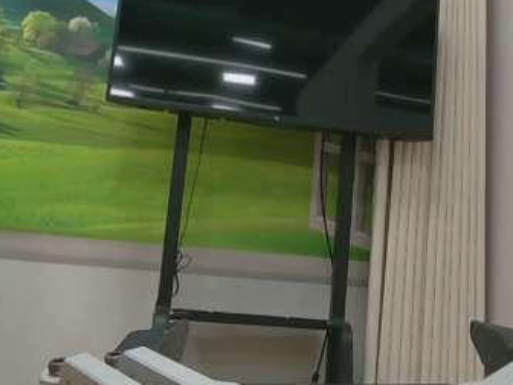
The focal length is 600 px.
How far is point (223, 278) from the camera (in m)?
1.919
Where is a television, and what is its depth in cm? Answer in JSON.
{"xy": [269, 26], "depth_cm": 178.1}
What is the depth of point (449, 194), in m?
1.917
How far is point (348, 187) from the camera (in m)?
1.899
